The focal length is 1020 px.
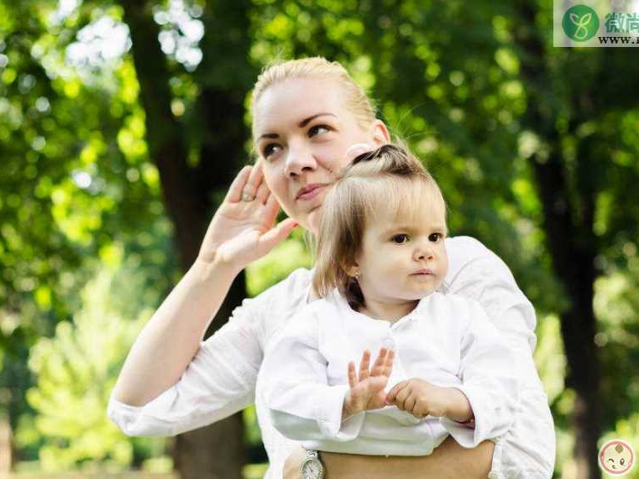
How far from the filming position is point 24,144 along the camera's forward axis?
1024 centimetres

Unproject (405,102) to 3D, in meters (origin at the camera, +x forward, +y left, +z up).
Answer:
(9.05, -0.76, 1.22)

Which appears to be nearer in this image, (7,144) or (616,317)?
(7,144)

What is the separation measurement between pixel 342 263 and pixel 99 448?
29.2 m

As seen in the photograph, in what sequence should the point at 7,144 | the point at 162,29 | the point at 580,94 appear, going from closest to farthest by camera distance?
the point at 162,29
the point at 7,144
the point at 580,94

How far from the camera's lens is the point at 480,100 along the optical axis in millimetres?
9880

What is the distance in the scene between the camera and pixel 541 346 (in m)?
23.0

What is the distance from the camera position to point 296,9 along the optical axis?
8744 mm

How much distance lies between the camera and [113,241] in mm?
12479

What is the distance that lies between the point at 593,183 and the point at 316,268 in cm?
1238

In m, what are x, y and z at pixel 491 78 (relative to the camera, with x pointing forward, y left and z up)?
(9.75, -1.65, 1.55)

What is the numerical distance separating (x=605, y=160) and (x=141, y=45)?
26.2ft

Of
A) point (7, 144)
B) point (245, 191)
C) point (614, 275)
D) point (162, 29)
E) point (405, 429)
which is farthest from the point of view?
point (614, 275)

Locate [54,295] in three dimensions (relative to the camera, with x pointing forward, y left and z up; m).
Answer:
(11.20, 2.91, -0.62)

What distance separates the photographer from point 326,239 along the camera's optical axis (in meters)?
2.40

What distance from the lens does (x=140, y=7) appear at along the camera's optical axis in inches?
335

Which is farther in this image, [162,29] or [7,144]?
[7,144]

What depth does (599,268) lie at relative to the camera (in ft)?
49.9

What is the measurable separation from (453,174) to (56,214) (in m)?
4.86

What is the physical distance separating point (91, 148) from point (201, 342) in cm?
906

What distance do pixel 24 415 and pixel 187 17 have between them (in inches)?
1275

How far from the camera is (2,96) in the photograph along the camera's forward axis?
378 inches

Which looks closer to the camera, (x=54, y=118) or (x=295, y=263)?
(x=54, y=118)
